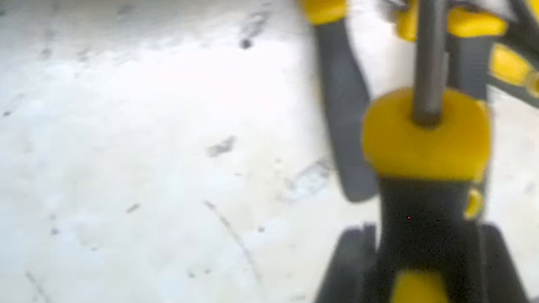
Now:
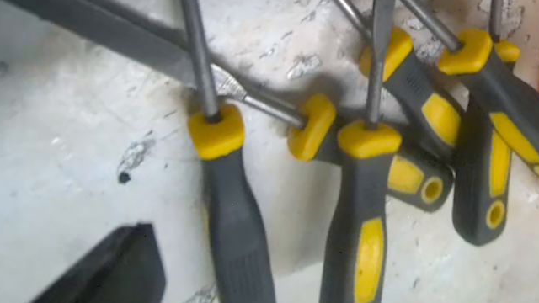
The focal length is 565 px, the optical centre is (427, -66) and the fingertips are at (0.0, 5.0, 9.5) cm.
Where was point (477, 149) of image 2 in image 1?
out of view
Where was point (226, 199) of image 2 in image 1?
[335, 66]
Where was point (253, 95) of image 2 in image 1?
out of view
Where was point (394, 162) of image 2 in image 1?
[497, 48]
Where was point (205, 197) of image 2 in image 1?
[319, 71]
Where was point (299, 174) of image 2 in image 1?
[407, 60]
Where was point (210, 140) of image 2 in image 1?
[318, 8]
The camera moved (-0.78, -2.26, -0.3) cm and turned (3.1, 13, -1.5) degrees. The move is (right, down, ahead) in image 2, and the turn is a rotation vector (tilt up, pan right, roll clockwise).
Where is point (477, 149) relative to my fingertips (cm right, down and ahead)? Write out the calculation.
In image 1: out of view, so can't triangulate
Estimated depth ~ 17.7 cm
Right of the camera ~ 1.6 cm
Down from the camera ~ 6.3 cm
From the fingertips = (right, down, depth) - fingertips = (1.6, 6.3, 17.7) - (0.0, 5.0, 9.5) = (1.6, 1.3, 8.2) cm
Between the fingers? no
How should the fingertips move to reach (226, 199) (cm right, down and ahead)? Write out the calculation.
In image 1: (335, 66)
Lens distortion: small
Without the rotation = (335, 66) rotated by (-3.1, -13, 1.5) degrees = (189, 105)
Parallax in y = 105 - 199 = -94 px
Pixels from centre = 105 - (-66) = 171 px
Depth = (focal length * move down - pixels from centre * move ahead) / parallax = (565 * (-2.26) - 171 * (-0.3)) / (-94) = (-1276.9 - (-51.3)) / (-94) = -1225.6 / (-94) = 13.0 cm
Right of the camera ~ -4.6 cm
Down from the camera ~ 5.8 cm
From the fingertips = (right, down, depth) - fingertips = (-4.6, 5.8, 13.0) - (0.0, 5.0, 9.5) = (-4.6, 0.8, 3.5) cm
Between the fingers? no
